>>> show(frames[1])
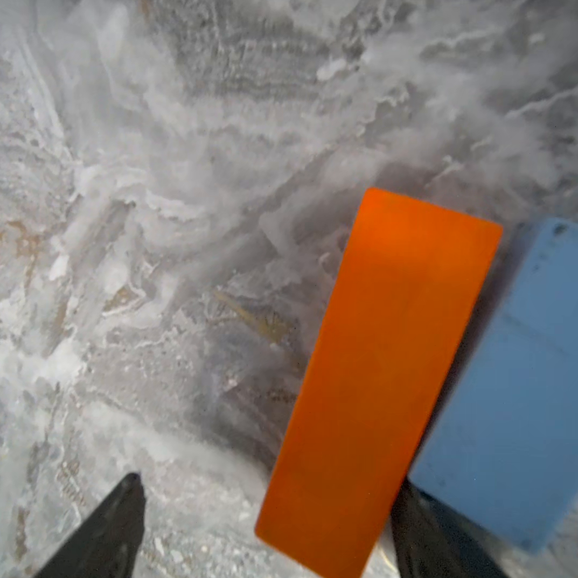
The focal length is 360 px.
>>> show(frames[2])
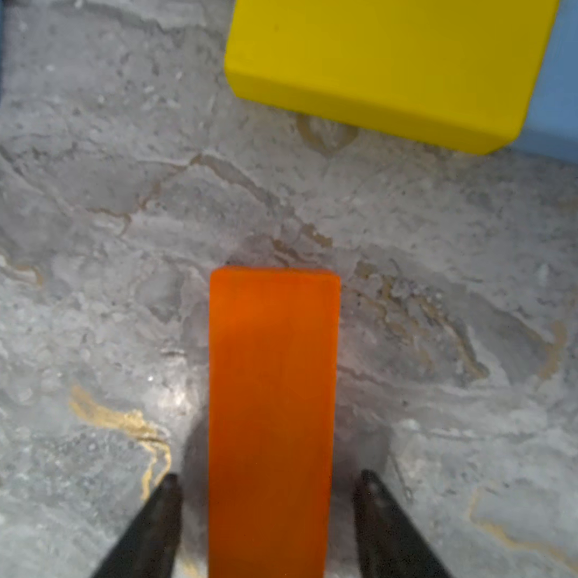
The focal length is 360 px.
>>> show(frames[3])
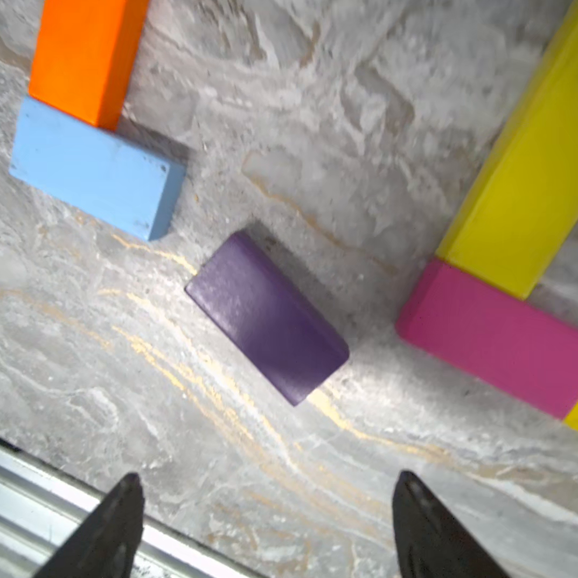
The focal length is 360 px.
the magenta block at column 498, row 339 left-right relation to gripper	right
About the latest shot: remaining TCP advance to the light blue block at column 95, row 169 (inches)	2.9
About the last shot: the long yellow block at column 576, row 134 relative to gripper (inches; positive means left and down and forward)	-3.5, -3.1, 2.0
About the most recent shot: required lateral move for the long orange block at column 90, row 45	left
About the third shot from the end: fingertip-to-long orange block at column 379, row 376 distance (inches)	1.7
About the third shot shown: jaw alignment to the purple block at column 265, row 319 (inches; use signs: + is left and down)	0.2, -0.7
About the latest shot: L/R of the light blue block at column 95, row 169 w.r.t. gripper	left
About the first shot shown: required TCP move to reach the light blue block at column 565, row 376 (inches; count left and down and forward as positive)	-2.1, -1.7, -0.3
